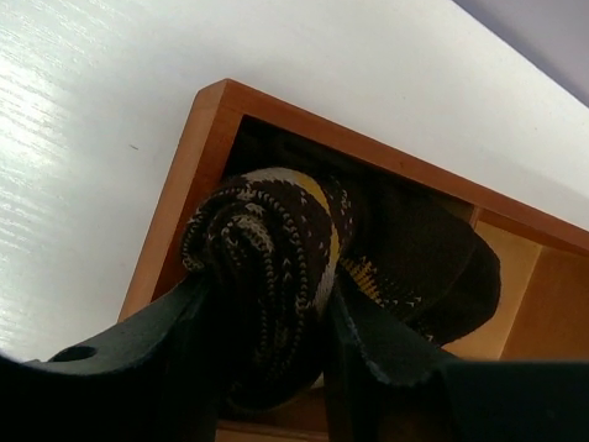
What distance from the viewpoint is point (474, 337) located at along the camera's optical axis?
0.216 m

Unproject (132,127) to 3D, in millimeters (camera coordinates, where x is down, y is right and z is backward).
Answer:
(-30, -52, -154)

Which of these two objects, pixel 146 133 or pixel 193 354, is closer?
pixel 193 354

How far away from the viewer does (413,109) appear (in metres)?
0.189

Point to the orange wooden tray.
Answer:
(175, 189)

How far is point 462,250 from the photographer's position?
155 mm

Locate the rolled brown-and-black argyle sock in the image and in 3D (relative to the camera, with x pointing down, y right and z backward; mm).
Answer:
(273,247), at (6, -5, -104)

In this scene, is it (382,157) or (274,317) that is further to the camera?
(382,157)

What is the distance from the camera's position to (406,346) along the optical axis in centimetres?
8.1

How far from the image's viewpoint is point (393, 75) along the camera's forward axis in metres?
0.183

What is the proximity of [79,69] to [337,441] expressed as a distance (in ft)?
0.416

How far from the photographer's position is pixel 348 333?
88 millimetres

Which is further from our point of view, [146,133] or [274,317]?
[146,133]

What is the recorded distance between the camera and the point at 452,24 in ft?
0.618

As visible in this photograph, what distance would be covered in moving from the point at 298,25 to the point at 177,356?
12.5cm

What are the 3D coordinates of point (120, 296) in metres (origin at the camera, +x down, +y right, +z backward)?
(0.025, -0.059, -0.163)

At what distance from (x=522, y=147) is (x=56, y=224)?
189 mm

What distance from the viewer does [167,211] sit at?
141mm

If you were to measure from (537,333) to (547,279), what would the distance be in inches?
0.96
